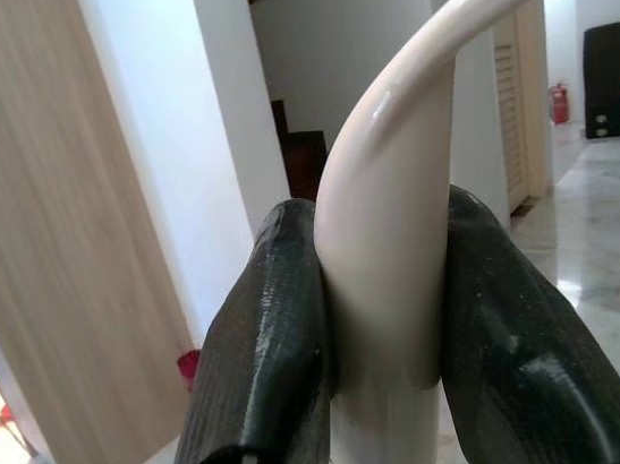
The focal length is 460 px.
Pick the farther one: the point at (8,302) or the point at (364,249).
point at (8,302)
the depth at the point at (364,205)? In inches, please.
2.4
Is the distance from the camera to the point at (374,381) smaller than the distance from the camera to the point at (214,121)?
yep
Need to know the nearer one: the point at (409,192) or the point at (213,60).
point at (409,192)
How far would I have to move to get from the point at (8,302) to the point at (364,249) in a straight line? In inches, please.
47.6
